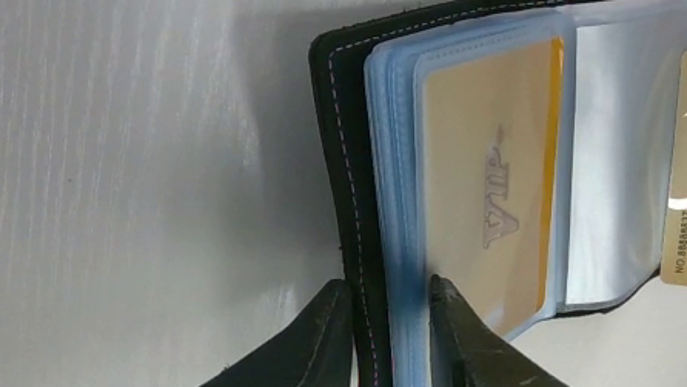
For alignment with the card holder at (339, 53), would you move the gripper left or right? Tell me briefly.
That's left.
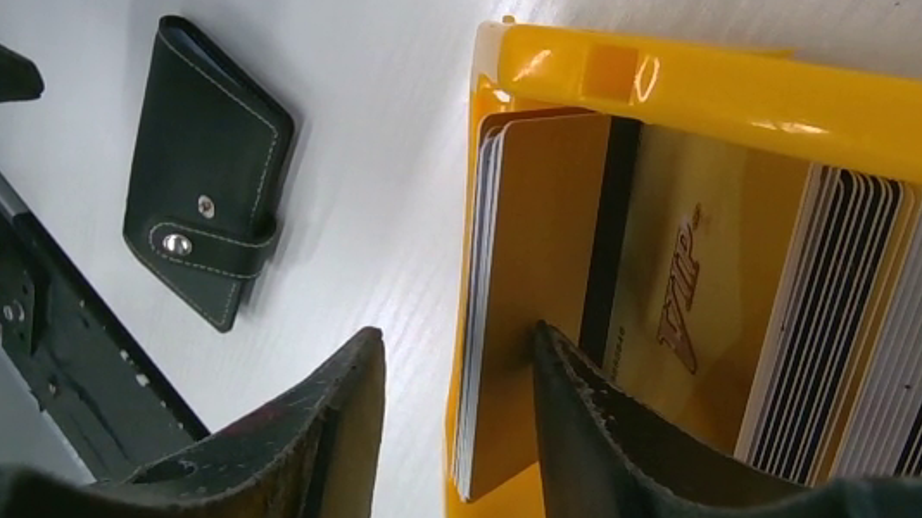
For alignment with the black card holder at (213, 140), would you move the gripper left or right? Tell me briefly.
That's left.
